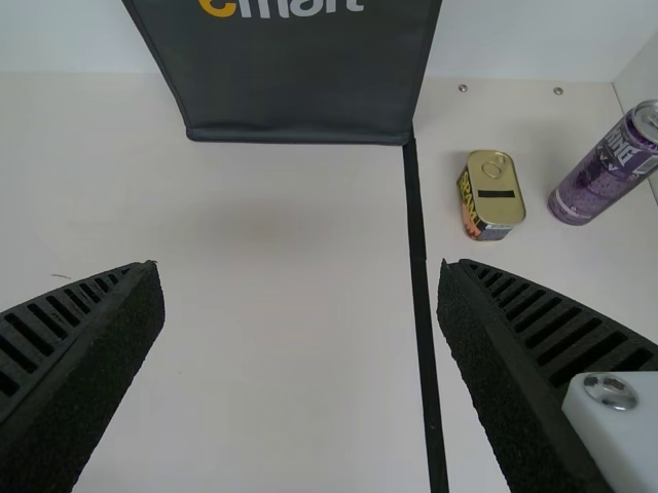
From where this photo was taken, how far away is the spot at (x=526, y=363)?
Estimated at 74 millimetres.
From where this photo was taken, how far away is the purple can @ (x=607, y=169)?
Estimated at 410 millimetres.
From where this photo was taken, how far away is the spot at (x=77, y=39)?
Estimated at 547 millimetres.
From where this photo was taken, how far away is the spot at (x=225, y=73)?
Estimated at 446 millimetres.
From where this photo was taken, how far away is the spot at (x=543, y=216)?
Estimated at 498 millimetres.
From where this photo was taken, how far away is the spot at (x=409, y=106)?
Estimated at 487 millimetres.
